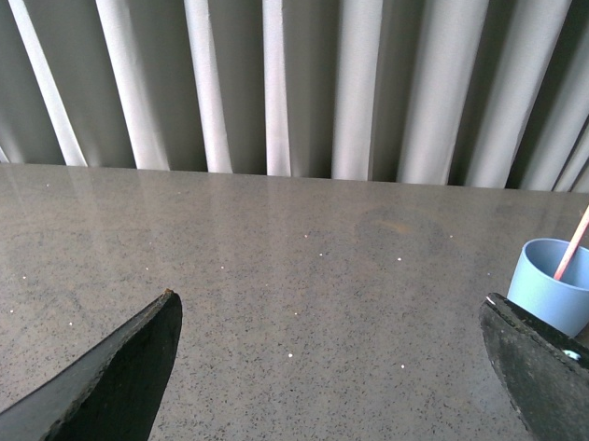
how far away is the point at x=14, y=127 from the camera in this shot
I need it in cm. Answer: 76.4 cm
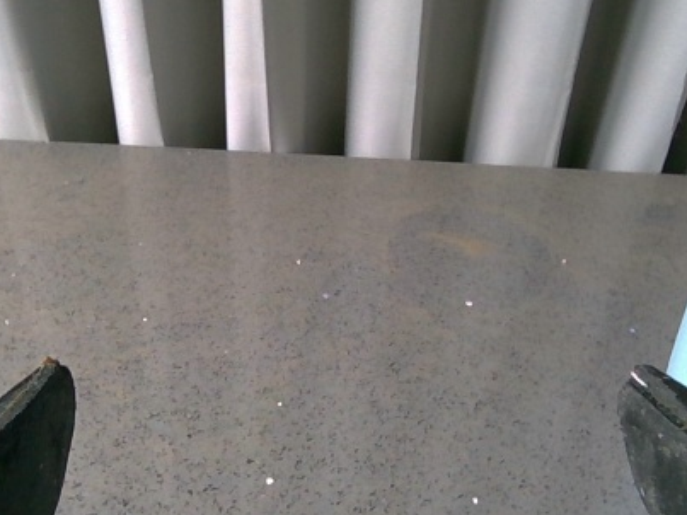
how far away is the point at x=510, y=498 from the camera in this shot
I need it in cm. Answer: 38.5 cm
